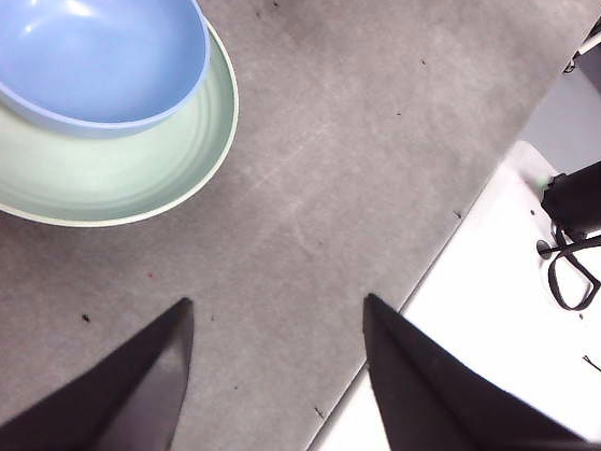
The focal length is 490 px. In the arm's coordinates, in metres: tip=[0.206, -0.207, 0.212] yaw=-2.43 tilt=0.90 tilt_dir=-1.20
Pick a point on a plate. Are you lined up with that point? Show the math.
Plate: pixel (37, 173)
Going straight down, the gripper lands at: (152, 384)
Offset right in the image ≈ -0.082 m
Offset up in the image ≈ 0.108 m
Image right, in the arm's axes = (cos(yaw), sin(yaw)) = (cos(-2.43), sin(-2.43)) = (-0.757, -0.653)
Image up, in the arm's axes = (-sin(yaw), cos(yaw)) = (0.653, -0.757)
Move = offset right × image right + offset up × image up = -0.082 × (-0.757, -0.653) + 0.108 × (0.653, -0.757) = (0.133, -0.028) m
Goal = tip + move = (0.206, -0.207) + (0.133, -0.028) = (0.339, -0.235) m
Distance to move = √(0.133² + (-0.028)²) = 0.136 m
Lined up (within 0.02 m)? 0.136 ≥ 0.02, so no
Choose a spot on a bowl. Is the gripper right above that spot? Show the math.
Bowl: pixel (76, 26)
Going straight down, the gripper lands at: (152, 384)
Offset right in the image ≈ -0.080 m
Offset up in the image ≈ 0.215 m
Image right, in the arm's axes = (cos(yaw), sin(yaw)) = (cos(-2.43), sin(-2.43)) = (-0.757, -0.653)
Image up, in the arm's axes = (-sin(yaw), cos(yaw)) = (0.653, -0.757)
Move = offset right × image right + offset up × image up = -0.080 × (-0.757, -0.653) + 0.215 × (0.653, -0.757) = (0.201, -0.111) m
Goal = tip + move = (0.206, -0.207) + (0.201, -0.111) = (0.407, -0.318) m
Distance to move = √(0.201² + (-0.111)²) = 0.230 m
Lined up (within 0.02 m)? 0.230 ≥ 0.02, so no
